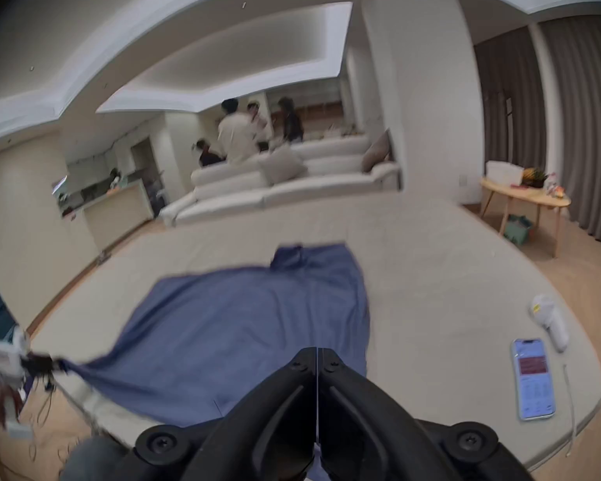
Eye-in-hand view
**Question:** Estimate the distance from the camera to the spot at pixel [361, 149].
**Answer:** 7.7 feet

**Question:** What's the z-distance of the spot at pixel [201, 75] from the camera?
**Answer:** 11.1 feet

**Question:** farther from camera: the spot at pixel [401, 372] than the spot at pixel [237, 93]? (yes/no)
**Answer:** No

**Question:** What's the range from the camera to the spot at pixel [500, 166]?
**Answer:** 3.7 feet

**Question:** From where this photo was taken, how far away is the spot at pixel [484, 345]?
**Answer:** 0.8 feet

